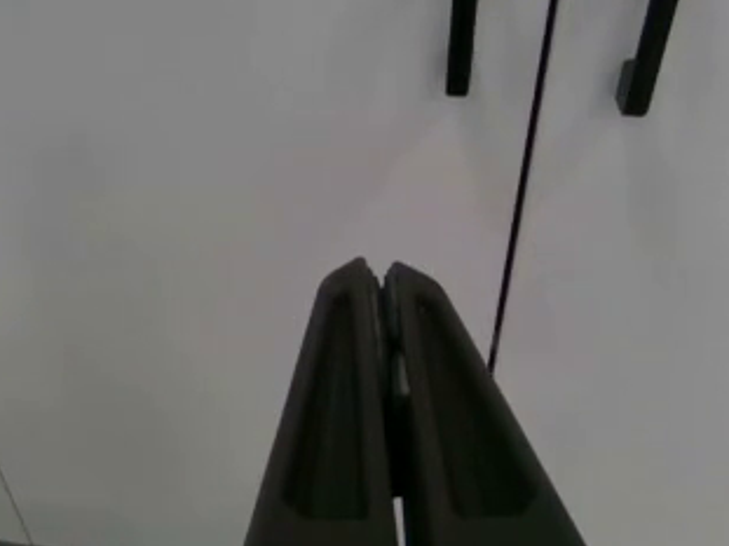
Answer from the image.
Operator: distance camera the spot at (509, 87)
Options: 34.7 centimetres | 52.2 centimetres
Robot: 34.7 centimetres
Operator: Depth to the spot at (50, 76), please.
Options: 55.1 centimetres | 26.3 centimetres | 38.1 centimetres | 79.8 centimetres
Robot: 38.1 centimetres
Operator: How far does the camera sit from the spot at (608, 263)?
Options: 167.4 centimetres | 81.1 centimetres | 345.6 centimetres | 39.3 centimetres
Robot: 39.3 centimetres
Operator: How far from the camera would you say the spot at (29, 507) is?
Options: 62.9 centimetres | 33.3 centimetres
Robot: 62.9 centimetres
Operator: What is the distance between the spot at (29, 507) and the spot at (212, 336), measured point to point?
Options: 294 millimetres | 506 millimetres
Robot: 294 millimetres
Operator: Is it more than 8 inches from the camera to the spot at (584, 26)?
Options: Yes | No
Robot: Yes
